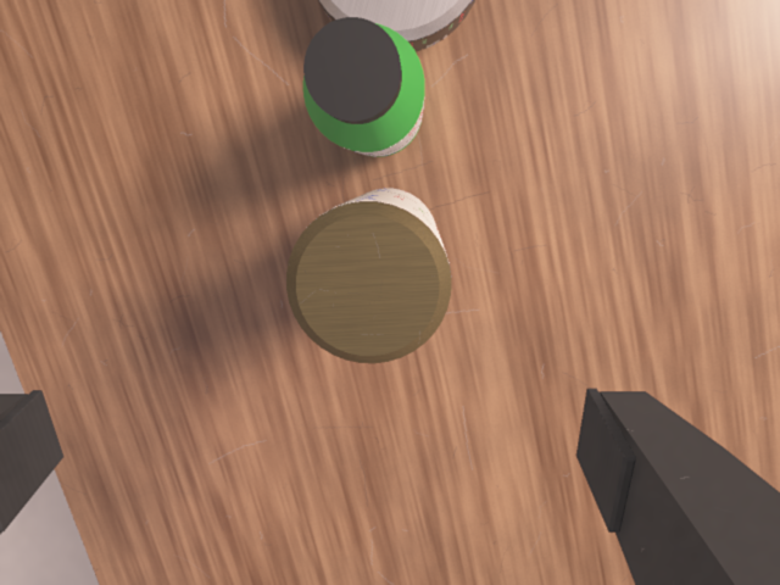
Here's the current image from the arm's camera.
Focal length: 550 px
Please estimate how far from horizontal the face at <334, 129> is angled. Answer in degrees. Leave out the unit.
68
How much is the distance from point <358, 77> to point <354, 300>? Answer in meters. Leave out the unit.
0.068
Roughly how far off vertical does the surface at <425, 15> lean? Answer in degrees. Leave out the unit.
89
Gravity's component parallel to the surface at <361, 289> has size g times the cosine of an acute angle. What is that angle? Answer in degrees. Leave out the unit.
90
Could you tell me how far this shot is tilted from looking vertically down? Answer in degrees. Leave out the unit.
13
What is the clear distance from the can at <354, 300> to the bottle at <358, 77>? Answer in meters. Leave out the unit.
0.016
